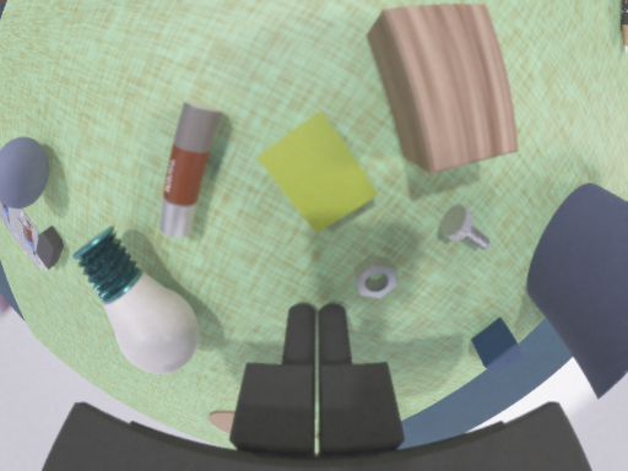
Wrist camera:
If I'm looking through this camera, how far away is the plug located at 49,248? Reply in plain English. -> I'd estimate 96 millimetres.
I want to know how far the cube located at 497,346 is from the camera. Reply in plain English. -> It's 114 millimetres away.
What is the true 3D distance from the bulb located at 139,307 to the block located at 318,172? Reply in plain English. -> Approximately 90 millimetres.
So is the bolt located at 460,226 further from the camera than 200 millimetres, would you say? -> no
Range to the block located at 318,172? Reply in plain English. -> It's roughly 75 millimetres from the lens.
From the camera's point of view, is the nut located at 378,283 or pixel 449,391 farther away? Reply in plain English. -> Pixel 449,391 sits farther back.
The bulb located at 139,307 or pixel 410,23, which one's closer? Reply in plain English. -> Pixel 410,23 is in front.
